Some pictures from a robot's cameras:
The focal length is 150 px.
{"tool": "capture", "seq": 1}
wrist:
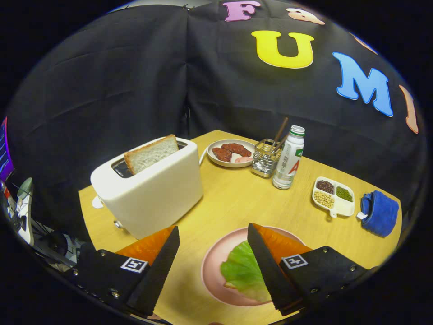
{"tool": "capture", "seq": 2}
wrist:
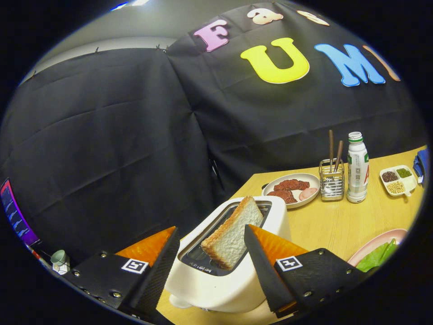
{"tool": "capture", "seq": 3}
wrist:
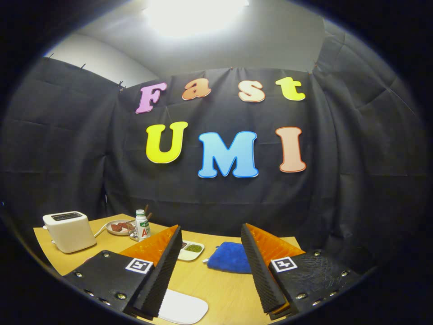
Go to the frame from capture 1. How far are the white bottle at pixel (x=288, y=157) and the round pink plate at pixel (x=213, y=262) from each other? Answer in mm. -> 326mm.
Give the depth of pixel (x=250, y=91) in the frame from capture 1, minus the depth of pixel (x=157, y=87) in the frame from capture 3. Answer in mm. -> -396mm.
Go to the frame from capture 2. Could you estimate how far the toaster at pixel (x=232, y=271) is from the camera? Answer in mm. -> 97mm.
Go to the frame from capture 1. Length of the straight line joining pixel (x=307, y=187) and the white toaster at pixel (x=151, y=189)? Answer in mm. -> 446mm.
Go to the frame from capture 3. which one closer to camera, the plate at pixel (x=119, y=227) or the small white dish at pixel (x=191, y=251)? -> The small white dish.
